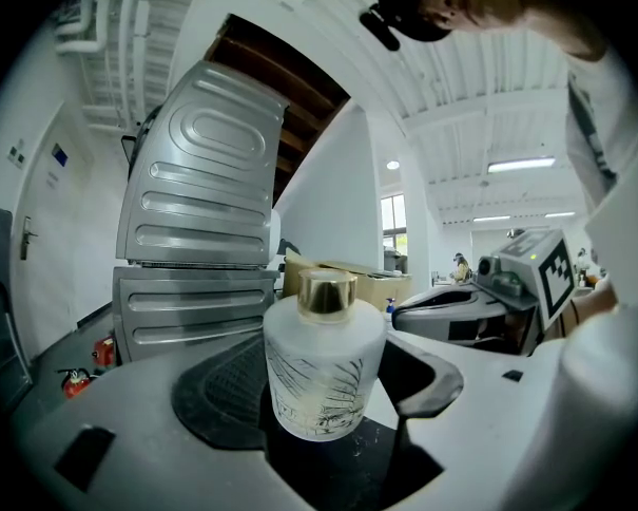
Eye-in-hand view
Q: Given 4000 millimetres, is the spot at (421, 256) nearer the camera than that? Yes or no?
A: Yes
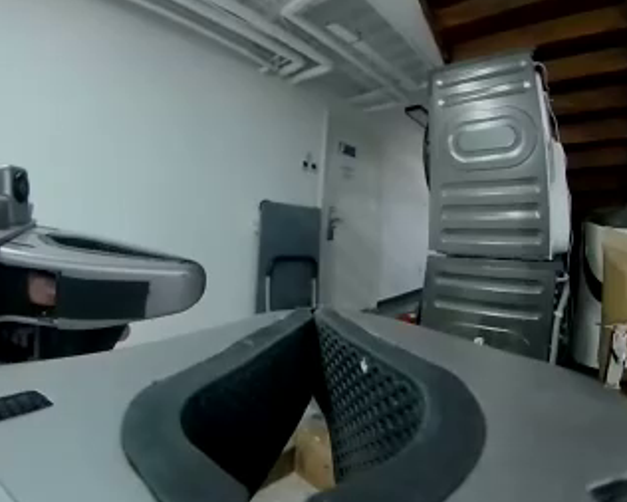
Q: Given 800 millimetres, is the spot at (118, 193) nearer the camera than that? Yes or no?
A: No
